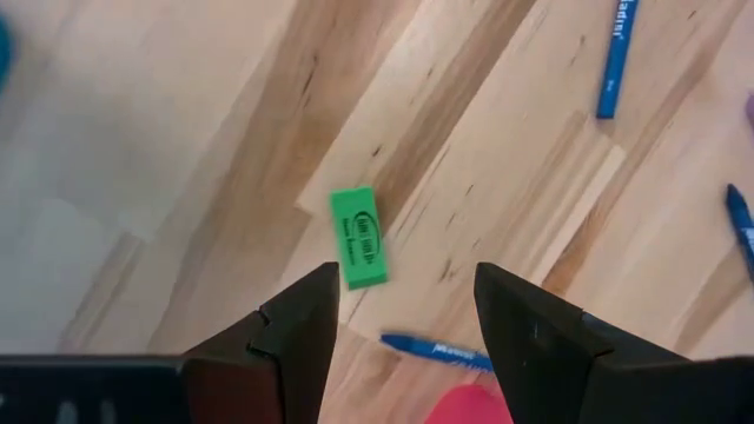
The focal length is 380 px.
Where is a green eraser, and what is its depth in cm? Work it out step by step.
Position in the image: (351, 201)
Edges: (350, 189), (368, 286)
Size in the image = sqrt((368 - 350)^2 + (286 - 189)^2) = 99 px
True size ≈ 4.7 cm
Distance from the camera = focal length * true size / size in the image = 380 * 4.7 / 99 = 18.0 cm
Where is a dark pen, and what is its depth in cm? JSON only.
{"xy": [734, 193], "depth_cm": 20.9}
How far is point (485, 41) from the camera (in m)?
0.174
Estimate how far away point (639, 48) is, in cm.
18.7
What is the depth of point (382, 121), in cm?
17.2
